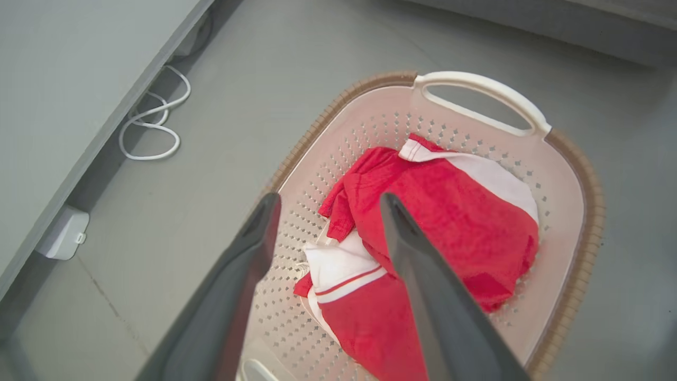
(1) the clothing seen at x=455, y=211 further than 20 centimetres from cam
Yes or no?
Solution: Yes.
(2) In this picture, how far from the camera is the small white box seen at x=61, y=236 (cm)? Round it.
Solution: 44 centimetres.
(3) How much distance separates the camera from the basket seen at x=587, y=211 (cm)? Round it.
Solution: 18 centimetres.
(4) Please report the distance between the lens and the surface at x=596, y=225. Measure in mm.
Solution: 167 millimetres.
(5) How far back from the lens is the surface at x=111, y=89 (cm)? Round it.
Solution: 42 centimetres.
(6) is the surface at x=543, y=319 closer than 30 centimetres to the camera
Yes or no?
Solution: Yes.
